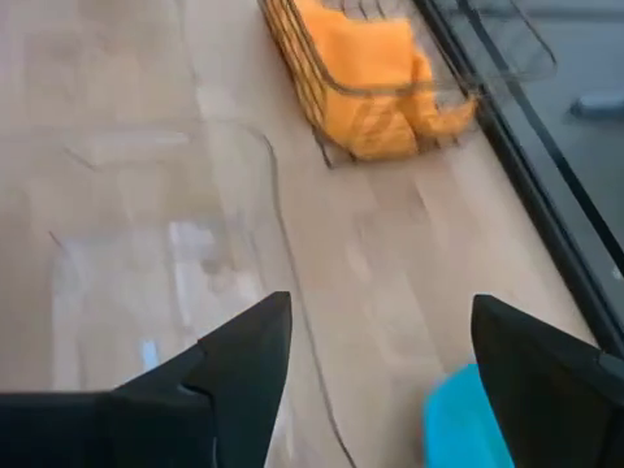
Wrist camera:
what depth is the spot at x=320, y=325 at
Measure in centimeters. 33.2 cm
Please verify whether the lens is less than 50 cm from the spot at x=11, y=209. yes
Can you tell if the spot at x=499, y=437 is more than 65 cm away from the camera? no
Tell me if the spot at x=24, y=86 is farther away than the spot at x=24, y=281. yes
